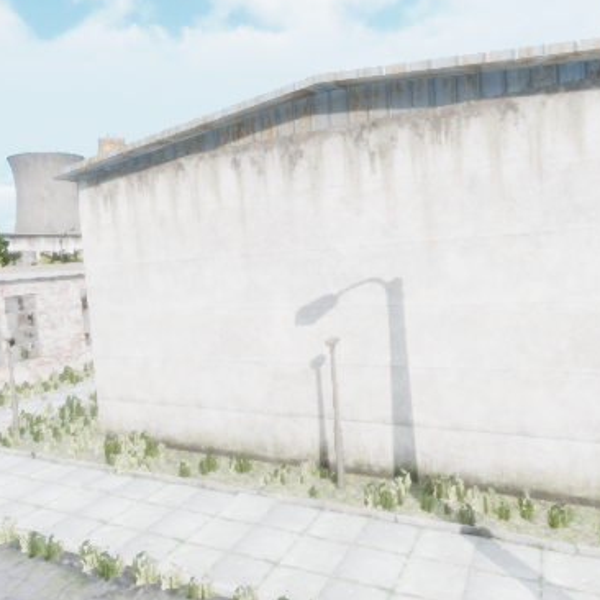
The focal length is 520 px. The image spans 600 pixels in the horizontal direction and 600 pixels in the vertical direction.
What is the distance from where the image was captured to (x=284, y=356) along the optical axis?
12911 millimetres

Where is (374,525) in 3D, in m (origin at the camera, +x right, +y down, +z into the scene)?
(1.39, 4.27, 10.11)

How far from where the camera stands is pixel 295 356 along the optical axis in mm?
12773

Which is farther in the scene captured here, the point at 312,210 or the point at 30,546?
the point at 312,210

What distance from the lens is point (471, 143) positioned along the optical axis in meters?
10.5

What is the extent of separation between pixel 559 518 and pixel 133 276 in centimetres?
1161

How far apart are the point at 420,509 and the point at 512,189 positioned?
655cm

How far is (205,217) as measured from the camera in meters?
13.5

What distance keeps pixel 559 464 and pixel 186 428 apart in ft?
30.0

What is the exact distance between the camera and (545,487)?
1067cm

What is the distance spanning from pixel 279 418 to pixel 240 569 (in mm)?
4551

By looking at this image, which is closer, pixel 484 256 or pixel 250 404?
pixel 484 256

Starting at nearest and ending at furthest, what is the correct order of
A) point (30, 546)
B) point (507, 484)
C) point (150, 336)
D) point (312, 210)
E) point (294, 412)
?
point (30, 546) → point (507, 484) → point (312, 210) → point (294, 412) → point (150, 336)

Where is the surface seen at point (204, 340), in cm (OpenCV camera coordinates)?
(-258, 106, 1391)

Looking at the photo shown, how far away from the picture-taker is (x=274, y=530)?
10129mm

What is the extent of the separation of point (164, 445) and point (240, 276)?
4.98 m

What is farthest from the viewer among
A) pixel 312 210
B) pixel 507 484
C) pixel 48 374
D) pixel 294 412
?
pixel 48 374

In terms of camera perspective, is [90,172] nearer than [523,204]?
No

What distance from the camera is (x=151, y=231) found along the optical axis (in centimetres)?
1429

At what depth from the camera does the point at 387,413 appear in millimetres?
11919

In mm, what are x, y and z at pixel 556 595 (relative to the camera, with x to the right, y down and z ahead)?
(3717, 4299, 7888)

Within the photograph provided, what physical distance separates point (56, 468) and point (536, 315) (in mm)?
12402

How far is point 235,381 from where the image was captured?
13.6 metres
